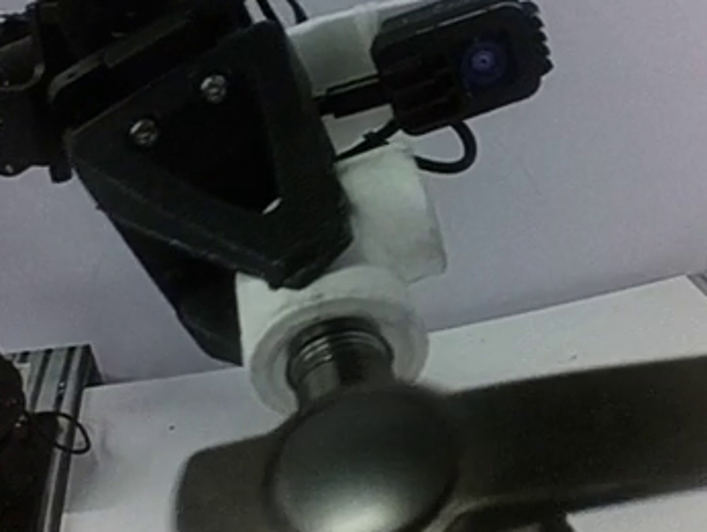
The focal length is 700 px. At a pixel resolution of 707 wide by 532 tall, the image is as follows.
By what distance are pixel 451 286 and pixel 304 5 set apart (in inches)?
13.27

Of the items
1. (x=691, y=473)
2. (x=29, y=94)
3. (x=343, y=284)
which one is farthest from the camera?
(x=29, y=94)

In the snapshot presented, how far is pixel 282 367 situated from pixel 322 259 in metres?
0.02

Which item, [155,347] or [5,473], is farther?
[155,347]

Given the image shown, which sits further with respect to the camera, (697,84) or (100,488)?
(697,84)

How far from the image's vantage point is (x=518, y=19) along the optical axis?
0.20m

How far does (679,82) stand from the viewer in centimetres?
68.4

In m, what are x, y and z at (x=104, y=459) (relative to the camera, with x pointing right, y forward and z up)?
(-0.238, 0.632, -0.188)

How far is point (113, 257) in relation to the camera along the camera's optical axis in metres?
0.69

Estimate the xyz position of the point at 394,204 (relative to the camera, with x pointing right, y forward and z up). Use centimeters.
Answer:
(0.9, 15.0, 1.3)

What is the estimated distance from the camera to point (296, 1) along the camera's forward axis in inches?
23.14

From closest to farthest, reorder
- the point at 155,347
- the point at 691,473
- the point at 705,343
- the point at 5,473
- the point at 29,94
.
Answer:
the point at 691,473 < the point at 29,94 < the point at 5,473 < the point at 705,343 < the point at 155,347

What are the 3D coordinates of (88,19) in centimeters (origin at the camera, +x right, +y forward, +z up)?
(-10.0, 23.9, 9.0)

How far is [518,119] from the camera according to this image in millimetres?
675

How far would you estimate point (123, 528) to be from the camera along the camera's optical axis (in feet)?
1.83

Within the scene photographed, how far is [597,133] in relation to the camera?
2.285 ft

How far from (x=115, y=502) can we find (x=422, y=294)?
0.38m

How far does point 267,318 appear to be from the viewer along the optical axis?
13.3 cm

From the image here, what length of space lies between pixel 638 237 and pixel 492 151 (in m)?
0.22

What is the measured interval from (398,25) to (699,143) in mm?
643

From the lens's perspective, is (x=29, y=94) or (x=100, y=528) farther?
(x=100, y=528)

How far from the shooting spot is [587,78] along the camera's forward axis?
26.21 inches

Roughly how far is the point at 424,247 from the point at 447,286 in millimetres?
612
